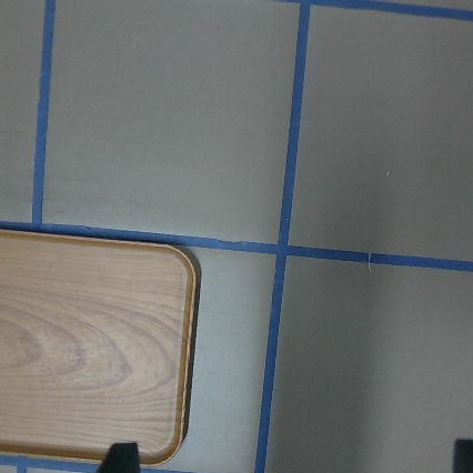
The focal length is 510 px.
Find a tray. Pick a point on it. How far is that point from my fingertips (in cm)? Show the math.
Where the fingertips would meet: at (292, 452), depth ~ 16.0 cm
Tray: at (43, 344), depth ~ 51.2 cm
Forward = object depth - fingertip depth = 51.2 - 16.0 = 35.2 cm
Right of the fingertips ~ -22.2 cm
Down from the fingertips ~ 2.1 cm
Distance = sqrt(forward**2 + right**2 + down**2) = sqrt(35.2**2 + (-22.2)**2 + 2.1**2) = 41.7 cm
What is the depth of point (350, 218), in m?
0.507
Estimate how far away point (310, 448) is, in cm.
52.5
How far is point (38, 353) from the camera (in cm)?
51.3
